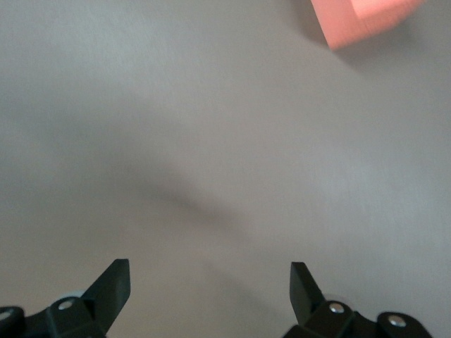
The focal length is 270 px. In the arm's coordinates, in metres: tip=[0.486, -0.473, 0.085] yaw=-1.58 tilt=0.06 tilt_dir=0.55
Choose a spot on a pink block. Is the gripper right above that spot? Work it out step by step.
Pink block: pixel (348, 21)
Spot straight below the gripper: (220, 235)
Error right in the picture ≈ 0.099 m
Error up in the picture ≈ 0.169 m
Picture right, in the arm's axes = (cos(yaw), sin(yaw)) = (cos(-1.58), sin(-1.58)) = (-0.009, -1.000)
Picture up, in the arm's axes = (-sin(yaw), cos(yaw)) = (1.000, -0.009)
Move = error right * picture right + error up * picture up = 0.099 * (-0.009, -1.000) + 0.169 * (1.000, -0.009) = (0.168, -0.101) m
Target = tip + move = (0.486, -0.473) + (0.168, -0.101) = (0.654, -0.574) m
Length of the move = sqrt(0.168^2 + (-0.101)^2) = 0.196 m
Lined up (within 0.02 m)? 0.196 >= 0.02, so no
